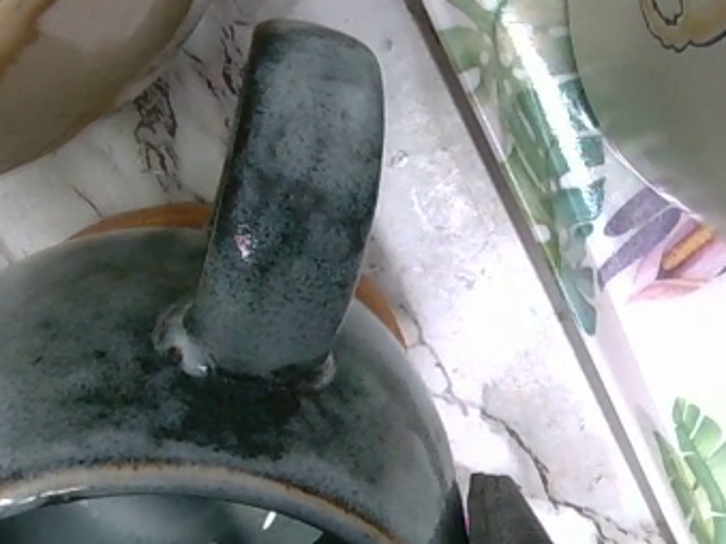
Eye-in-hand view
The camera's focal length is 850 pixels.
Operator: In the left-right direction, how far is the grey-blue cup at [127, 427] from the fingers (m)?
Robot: 0.03 meters to the left or so.
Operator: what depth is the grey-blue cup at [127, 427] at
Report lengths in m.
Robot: Somewhere near 0.09 meters.
